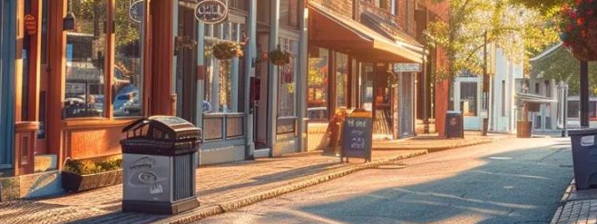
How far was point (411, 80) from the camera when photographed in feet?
137

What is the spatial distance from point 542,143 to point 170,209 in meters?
28.8

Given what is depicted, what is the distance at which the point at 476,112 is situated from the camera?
70.7 metres

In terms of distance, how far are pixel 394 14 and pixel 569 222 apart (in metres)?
28.0

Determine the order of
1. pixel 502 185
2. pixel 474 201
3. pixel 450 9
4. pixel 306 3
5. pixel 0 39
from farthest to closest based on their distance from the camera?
pixel 450 9
pixel 306 3
pixel 502 185
pixel 474 201
pixel 0 39

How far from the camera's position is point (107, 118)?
53.7 feet

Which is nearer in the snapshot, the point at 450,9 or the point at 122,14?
the point at 122,14

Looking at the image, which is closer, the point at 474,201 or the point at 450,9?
the point at 474,201

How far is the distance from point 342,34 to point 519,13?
16846 mm

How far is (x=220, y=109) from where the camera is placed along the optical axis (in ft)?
71.3

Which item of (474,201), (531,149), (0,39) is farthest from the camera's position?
(531,149)

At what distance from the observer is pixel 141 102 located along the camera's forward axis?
695 inches

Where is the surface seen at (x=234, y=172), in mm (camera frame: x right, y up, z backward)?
(-1085, -1028, -19221)

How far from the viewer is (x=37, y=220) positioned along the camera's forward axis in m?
11.7

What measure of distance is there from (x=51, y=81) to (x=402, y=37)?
80.9 feet

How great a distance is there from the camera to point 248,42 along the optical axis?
2301cm

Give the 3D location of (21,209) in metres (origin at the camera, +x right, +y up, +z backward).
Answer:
(-3.08, -1.09, -12.59)

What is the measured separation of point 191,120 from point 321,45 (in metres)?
8.72

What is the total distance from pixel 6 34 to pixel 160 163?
2.54m

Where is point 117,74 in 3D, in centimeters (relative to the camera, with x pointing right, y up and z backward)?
(-269, 55, -1678)

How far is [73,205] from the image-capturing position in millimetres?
13269

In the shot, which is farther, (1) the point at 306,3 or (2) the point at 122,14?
(1) the point at 306,3

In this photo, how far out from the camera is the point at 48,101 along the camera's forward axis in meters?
14.7
